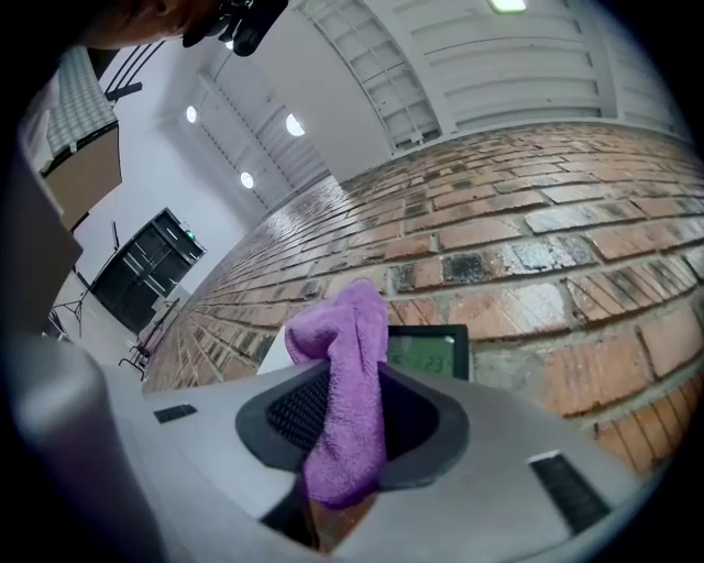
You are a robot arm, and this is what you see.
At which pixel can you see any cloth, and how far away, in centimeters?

column 351, row 385, 8.8 centimetres

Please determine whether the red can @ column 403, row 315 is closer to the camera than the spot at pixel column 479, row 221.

Not visible.

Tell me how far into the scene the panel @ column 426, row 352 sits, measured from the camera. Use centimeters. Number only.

11.8

